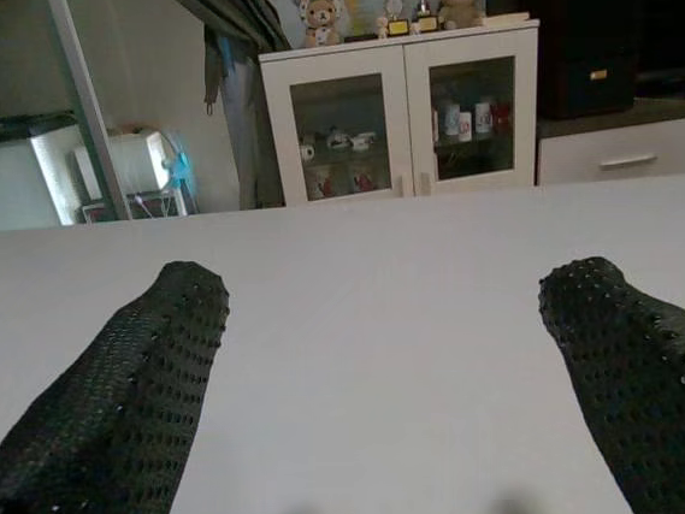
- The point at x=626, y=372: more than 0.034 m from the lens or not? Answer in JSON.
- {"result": true}
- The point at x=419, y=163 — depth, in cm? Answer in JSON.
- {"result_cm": 114}
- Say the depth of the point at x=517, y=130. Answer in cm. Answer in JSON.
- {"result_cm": 112}
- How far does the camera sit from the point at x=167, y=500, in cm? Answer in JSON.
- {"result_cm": 8}
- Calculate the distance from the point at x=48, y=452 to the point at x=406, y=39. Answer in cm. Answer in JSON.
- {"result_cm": 110}
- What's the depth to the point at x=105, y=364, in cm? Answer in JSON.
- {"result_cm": 7}
